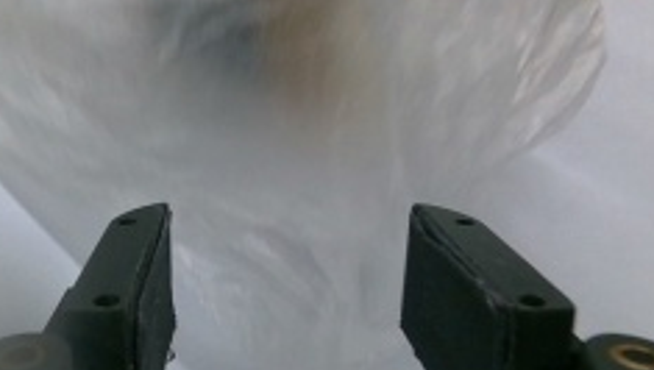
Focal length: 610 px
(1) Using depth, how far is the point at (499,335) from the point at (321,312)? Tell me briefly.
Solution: Around 0.142 meters, point to point.
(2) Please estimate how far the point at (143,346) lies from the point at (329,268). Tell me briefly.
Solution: It's about 0.153 meters.
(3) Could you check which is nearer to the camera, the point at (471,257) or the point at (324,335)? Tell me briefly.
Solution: Looks like the point at (471,257).
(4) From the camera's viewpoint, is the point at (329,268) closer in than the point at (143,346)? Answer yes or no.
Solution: no
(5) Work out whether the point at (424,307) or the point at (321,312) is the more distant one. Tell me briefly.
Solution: It's the point at (321,312).
